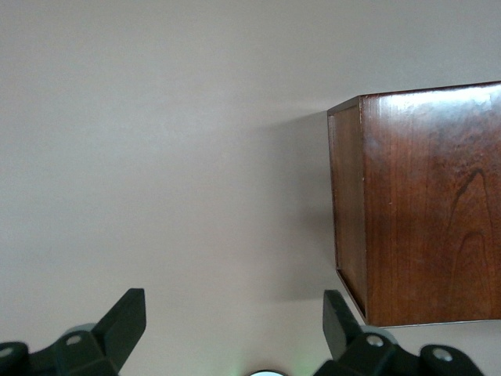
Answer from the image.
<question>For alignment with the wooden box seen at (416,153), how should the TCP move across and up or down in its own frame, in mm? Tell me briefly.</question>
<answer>You'd move 234 mm right and 92 mm up.</answer>
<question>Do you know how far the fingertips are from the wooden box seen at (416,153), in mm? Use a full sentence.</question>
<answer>Right now, the wooden box seen at (416,153) is 359 mm from the gripper tips.</answer>
